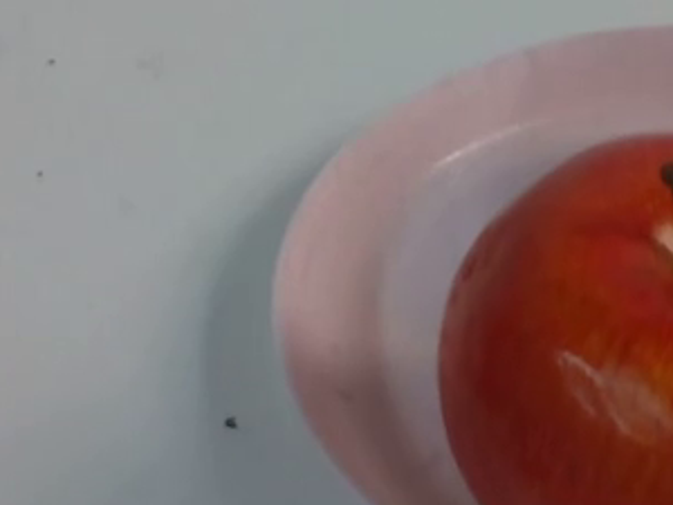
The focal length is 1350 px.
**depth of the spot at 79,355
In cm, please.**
30.1 cm

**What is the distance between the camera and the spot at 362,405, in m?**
0.275 m

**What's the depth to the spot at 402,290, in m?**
0.300 m

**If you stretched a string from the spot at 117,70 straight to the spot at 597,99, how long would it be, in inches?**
5.4 in

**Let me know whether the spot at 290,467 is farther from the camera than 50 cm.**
no

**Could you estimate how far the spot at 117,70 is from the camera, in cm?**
38.6 cm

